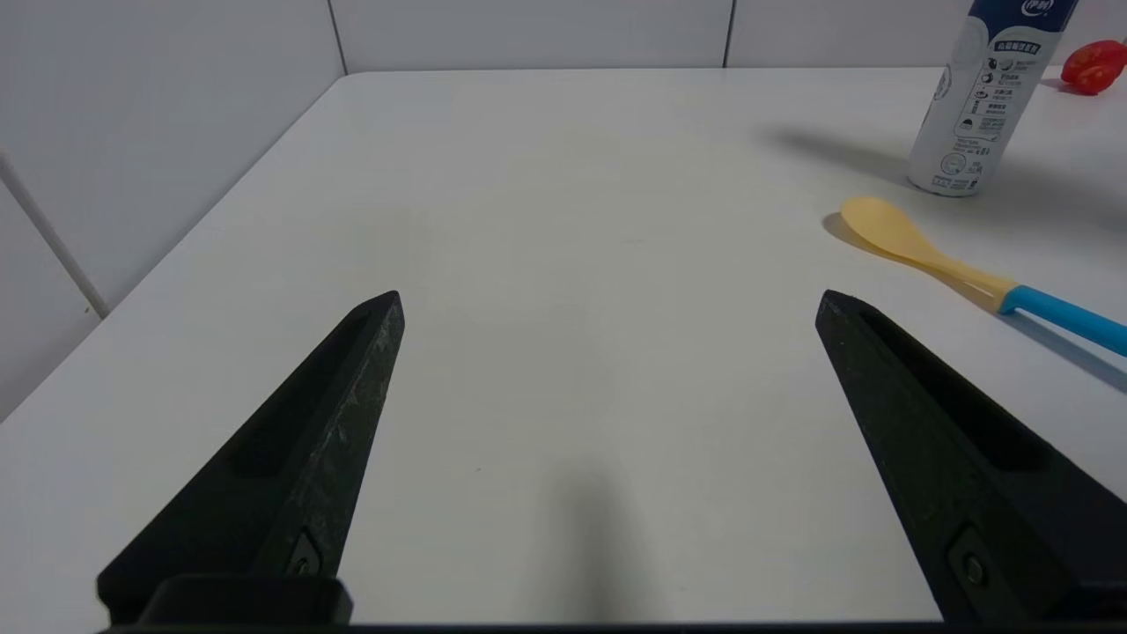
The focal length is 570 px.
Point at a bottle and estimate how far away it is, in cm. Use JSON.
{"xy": [1011, 29], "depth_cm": 32.9}
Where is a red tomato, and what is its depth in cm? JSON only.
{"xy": [1093, 80], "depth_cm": 53.9}
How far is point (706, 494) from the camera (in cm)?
23.1
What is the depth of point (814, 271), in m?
0.337
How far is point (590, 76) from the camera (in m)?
0.609
